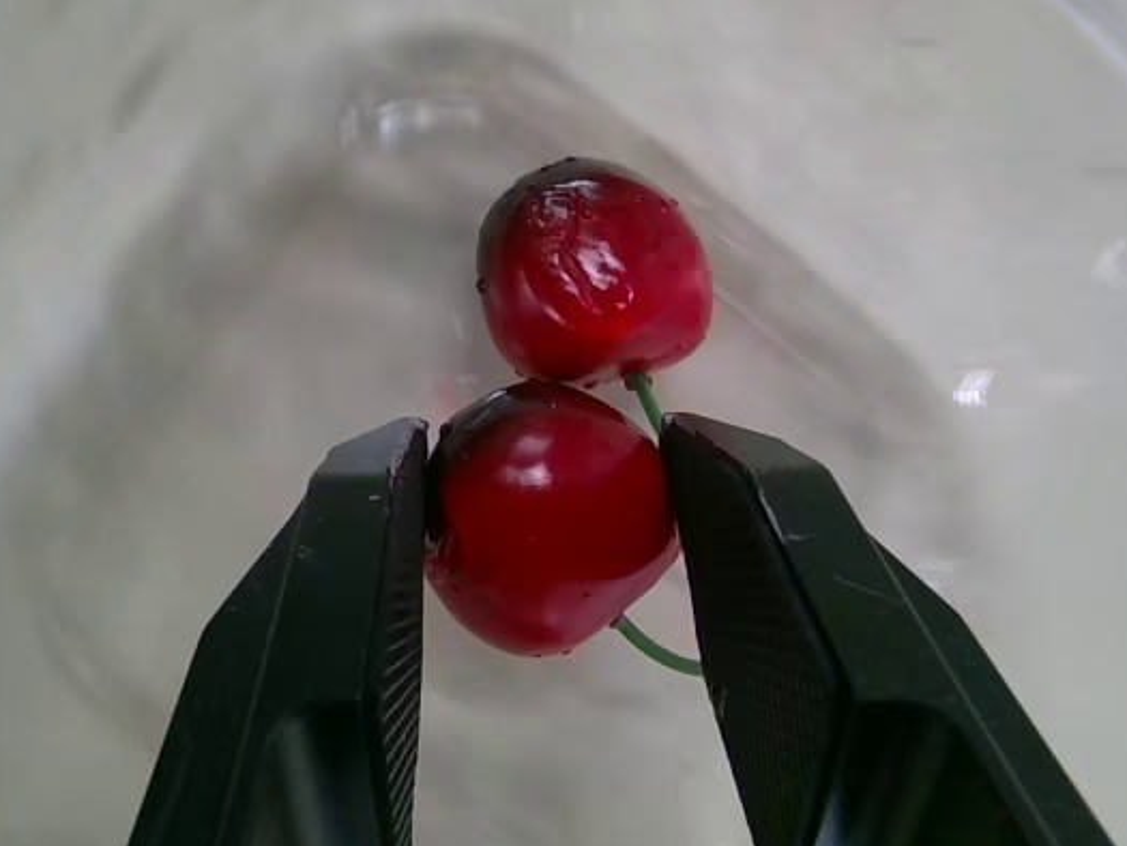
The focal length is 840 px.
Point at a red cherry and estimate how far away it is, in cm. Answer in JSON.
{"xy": [550, 522], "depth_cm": 9.1}
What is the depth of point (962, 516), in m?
0.138
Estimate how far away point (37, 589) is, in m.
0.116
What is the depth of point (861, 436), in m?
0.137
